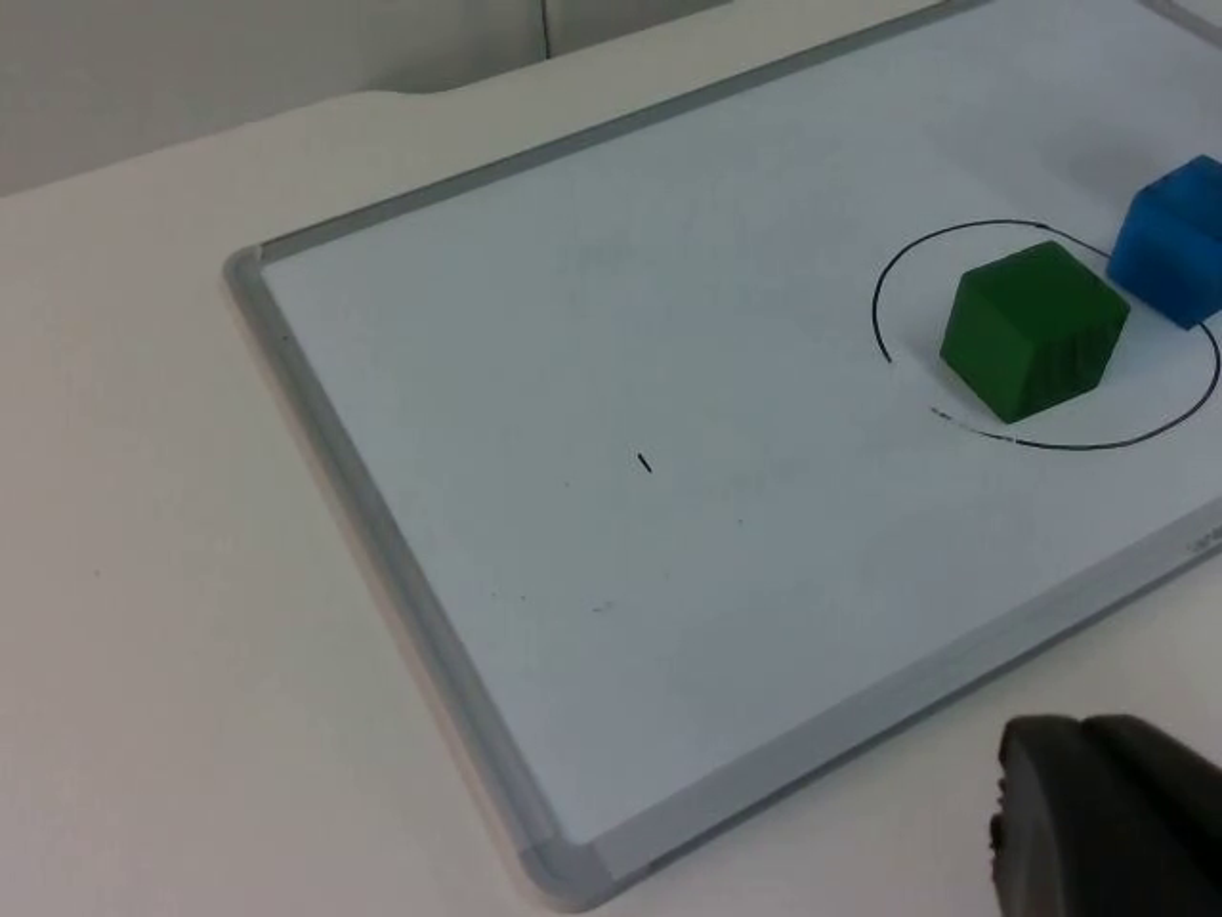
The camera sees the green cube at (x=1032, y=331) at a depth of 477mm.
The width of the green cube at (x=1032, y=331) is 75mm.
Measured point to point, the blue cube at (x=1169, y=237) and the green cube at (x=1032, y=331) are 90mm apart.
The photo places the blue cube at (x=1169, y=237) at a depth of 511mm.
